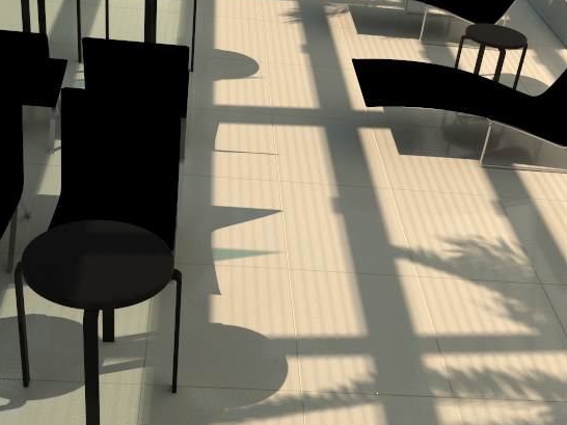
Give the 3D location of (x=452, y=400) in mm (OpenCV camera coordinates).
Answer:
(896, 996, 4716)

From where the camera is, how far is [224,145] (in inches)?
275

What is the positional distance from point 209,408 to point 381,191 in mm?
2672

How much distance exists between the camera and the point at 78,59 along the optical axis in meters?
8.05

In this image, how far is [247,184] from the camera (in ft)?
21.4

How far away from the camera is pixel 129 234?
14.3 feet

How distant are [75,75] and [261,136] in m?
1.79

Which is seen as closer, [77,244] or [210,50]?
[77,244]

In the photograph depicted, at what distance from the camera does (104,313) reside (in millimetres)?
4737

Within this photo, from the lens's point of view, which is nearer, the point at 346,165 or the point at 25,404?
the point at 25,404

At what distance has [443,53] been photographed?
30.5 feet

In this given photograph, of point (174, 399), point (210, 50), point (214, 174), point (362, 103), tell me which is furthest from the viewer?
point (210, 50)

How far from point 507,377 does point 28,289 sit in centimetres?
274

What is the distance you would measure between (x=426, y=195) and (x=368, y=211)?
0.55 meters

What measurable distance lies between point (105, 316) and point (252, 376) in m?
0.84

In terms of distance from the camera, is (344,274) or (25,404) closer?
(25,404)

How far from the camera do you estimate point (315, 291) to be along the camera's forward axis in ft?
17.9

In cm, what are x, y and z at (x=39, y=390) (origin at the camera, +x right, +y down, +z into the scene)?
(-121, 88, 446)

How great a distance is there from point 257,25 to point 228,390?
552 cm

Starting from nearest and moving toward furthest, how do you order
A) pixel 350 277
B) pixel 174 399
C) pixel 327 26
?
pixel 174 399, pixel 350 277, pixel 327 26

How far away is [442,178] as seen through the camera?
6925mm

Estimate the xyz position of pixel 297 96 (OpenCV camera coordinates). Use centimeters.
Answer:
(12, -99, 796)

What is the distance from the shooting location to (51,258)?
4109 millimetres
